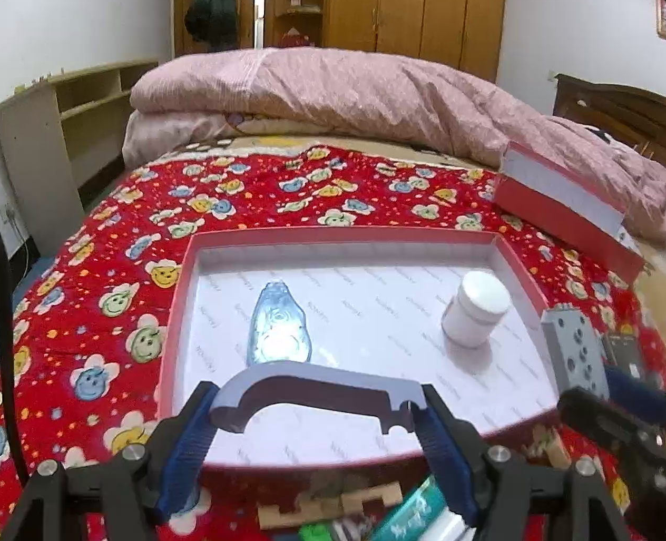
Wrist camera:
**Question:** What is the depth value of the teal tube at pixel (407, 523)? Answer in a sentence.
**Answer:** That's 12.9 cm.

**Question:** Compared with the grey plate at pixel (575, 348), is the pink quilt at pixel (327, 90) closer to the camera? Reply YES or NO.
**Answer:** NO.

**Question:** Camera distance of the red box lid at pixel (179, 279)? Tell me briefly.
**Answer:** Looks like 20.2 cm.

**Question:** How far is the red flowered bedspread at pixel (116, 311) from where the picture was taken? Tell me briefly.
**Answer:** 21.5 cm, roughly.

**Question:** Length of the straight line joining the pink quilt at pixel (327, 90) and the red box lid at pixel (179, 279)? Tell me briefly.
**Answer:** Close to 62.2 cm.

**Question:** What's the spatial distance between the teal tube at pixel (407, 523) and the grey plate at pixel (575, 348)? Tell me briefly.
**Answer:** Approximately 12.7 cm.

